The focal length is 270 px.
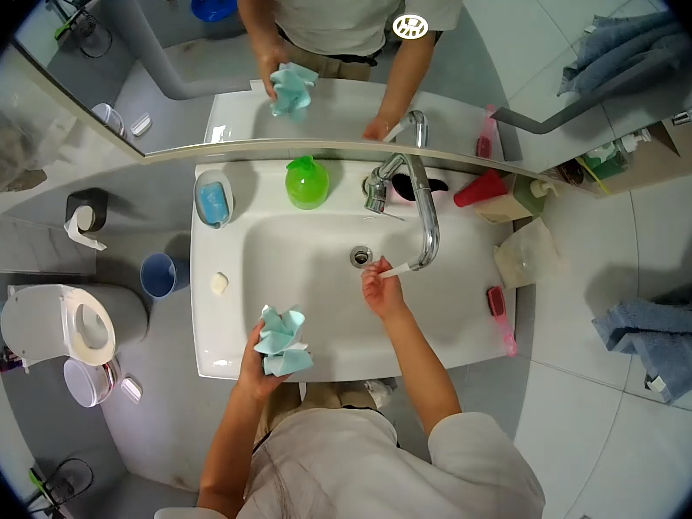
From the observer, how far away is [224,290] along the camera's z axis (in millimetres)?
521

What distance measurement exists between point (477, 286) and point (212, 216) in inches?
24.49

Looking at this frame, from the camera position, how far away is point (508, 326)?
1.884 ft

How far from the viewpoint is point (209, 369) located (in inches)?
19.84

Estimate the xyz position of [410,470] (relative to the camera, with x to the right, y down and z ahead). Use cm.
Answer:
(7.0, 23.2, 21.8)

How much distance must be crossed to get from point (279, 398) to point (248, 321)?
24.6cm

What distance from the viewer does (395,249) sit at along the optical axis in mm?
737

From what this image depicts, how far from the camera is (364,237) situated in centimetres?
72.0

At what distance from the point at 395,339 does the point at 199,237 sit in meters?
0.451

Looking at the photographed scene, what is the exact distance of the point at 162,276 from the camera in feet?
3.414

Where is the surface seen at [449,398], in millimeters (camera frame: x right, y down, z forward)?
(170, 230, 372)

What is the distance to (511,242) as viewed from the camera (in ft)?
1.870

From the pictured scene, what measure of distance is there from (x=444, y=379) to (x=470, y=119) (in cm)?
65.9

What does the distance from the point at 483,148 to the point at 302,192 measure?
0.502 meters

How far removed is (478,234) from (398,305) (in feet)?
0.952

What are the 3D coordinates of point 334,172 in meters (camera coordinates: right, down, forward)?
(-0.025, -0.188, 0.551)

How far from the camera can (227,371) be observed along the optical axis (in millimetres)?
516

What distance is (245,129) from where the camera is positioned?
21.19 inches
